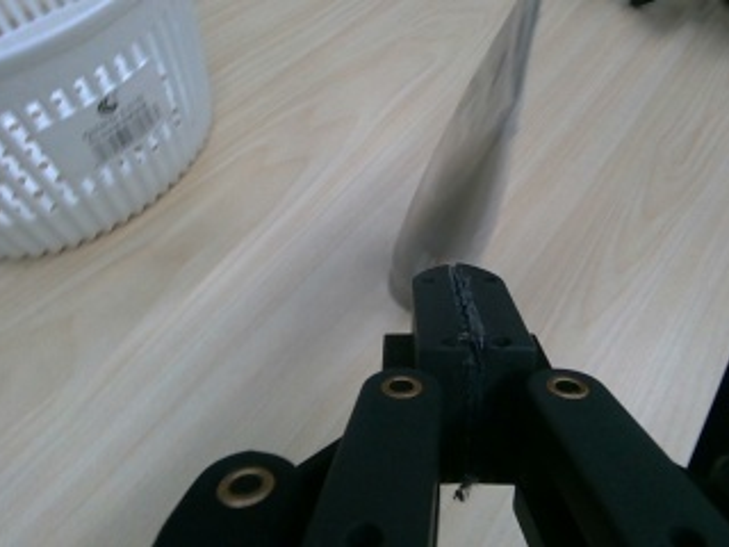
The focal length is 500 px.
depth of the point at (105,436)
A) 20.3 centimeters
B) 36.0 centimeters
A
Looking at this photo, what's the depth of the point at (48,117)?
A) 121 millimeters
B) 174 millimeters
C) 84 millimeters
B
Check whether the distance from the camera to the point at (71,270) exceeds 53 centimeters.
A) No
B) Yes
A
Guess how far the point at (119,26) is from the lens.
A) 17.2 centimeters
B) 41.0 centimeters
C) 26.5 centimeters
A
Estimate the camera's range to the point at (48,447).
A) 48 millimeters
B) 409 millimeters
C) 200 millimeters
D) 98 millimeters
C
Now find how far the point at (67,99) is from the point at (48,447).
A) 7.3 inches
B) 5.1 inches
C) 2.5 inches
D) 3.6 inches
B
